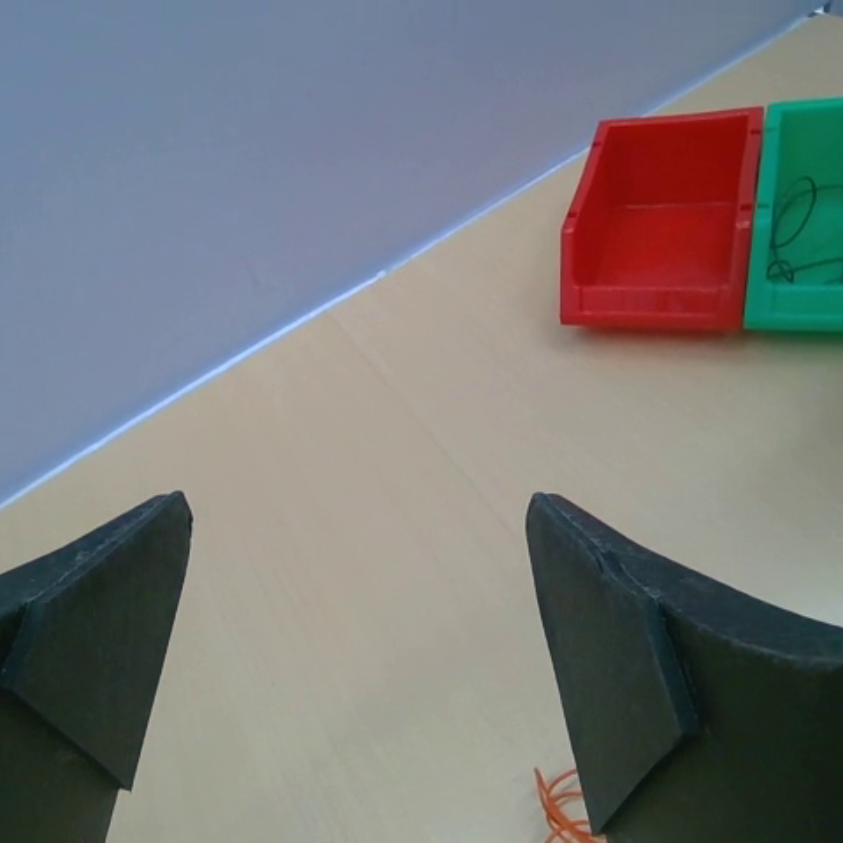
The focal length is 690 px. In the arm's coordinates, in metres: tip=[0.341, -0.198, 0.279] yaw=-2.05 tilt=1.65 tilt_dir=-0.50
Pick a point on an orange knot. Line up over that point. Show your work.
Orange knot: pixel (561, 791)
Spot straight below the gripper: (538, 822)
Offset right in the image ≈ 0.014 m
Offset up in the image ≈ 0.013 m
Image right, in the arm's axes = (cos(yaw), sin(yaw)) = (cos(-2.05), sin(-2.05)) = (-0.461, -0.887)
Image up, in the arm's axes = (-sin(yaw), cos(yaw)) = (0.887, -0.461)
Move = offset right × image right + offset up × image up = 0.014 × (-0.461, -0.887) + 0.013 × (0.887, -0.461) = (0.005, -0.018) m
Target = tip + move = (0.341, -0.198) + (0.005, -0.018) = (0.346, -0.216) m
Length of the move = √(0.005² + (-0.018)²) = 0.019 m
Lined up before the move (within 0.02 m)? 0.019 < 0.02, so yes
